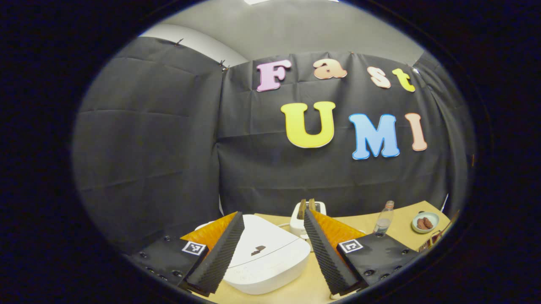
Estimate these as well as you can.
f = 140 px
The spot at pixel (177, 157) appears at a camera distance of 28.0in.
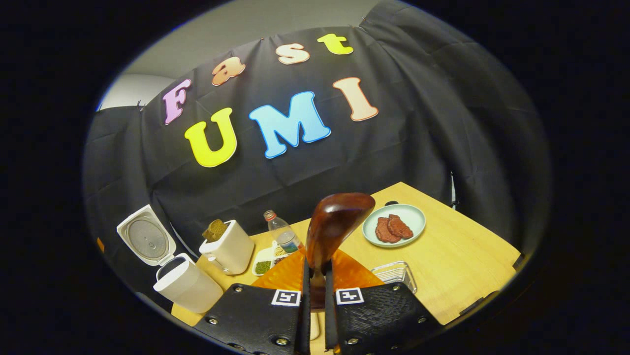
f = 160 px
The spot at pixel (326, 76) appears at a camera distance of 25.7in.
